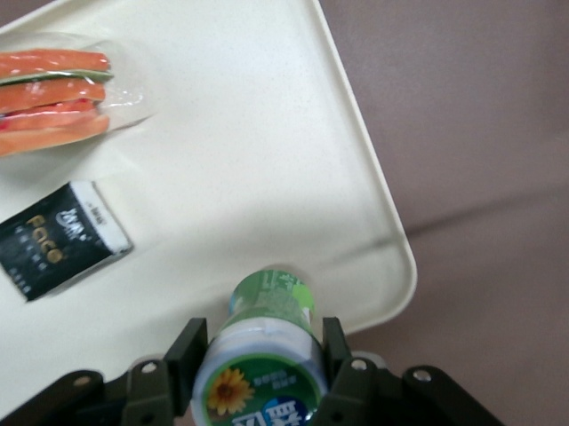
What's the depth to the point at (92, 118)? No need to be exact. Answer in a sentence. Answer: The camera is 0.21 m from the point at (92, 118).
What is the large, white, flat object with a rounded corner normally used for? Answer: Holding or carrying items
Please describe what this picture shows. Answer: A black gripper is positioned around a green and white container at the edge of a white tray, which also holds a dark packet and a clear plastic package with orange contents, on a brownish surface.
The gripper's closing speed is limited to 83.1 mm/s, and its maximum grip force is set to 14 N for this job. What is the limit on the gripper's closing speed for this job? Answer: The gripper's closing speed is limited to 83.1 mm/s.
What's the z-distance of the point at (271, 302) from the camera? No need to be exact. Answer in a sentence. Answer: The depth is 0.16 m.
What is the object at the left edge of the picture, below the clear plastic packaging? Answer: A small dark packet with a white end
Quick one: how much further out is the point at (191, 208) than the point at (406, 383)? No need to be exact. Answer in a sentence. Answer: Depth difference is 0.13 m.
